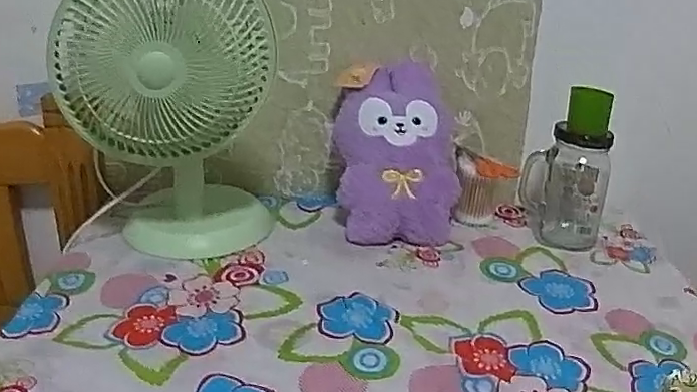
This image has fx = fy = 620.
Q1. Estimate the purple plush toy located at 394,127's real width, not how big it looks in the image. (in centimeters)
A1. Best guess: 12.5 cm.

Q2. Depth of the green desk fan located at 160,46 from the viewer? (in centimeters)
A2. 50.4 cm.

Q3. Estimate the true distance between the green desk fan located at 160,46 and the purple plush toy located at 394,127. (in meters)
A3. Close to 0.285 m.

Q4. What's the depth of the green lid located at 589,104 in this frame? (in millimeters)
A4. Looks like 640 mm.

